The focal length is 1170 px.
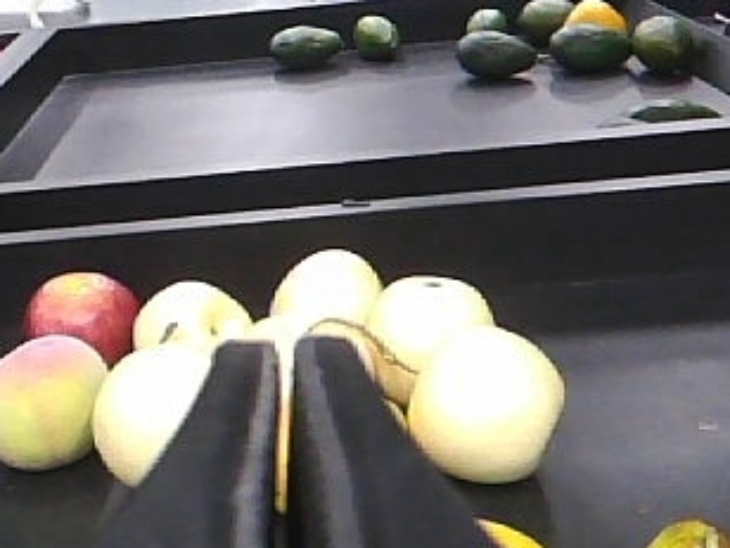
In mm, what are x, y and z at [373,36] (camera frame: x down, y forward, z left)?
(-311, 1524, -11)

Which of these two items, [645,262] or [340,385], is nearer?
[340,385]

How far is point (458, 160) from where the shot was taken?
93.9cm

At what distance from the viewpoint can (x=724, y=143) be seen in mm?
948

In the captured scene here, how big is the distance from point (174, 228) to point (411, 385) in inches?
9.69

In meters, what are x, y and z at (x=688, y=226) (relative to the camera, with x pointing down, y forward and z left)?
(-0.035, 0.862, -0.230)

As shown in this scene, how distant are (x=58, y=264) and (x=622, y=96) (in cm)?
70.4

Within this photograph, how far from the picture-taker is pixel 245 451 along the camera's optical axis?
93 mm

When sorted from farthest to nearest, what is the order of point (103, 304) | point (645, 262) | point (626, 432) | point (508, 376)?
1. point (645, 262)
2. point (103, 304)
3. point (626, 432)
4. point (508, 376)

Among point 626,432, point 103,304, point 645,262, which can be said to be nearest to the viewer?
point 626,432

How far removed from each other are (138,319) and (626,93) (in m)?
0.745

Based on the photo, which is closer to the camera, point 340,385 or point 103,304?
point 340,385

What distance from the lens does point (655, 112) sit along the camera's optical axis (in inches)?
42.30

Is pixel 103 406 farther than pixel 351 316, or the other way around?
pixel 351 316

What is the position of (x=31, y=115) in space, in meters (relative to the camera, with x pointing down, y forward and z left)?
(-0.193, 1.401, 0.409)

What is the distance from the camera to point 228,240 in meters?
0.842

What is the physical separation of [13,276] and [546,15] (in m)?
0.882

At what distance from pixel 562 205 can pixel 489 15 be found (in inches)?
29.13

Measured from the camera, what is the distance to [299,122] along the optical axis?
50.78 inches

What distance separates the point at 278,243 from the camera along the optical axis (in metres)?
0.845

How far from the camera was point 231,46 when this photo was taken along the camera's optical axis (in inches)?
63.03

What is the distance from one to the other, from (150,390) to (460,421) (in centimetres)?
16.2

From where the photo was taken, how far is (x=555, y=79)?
138.2 cm
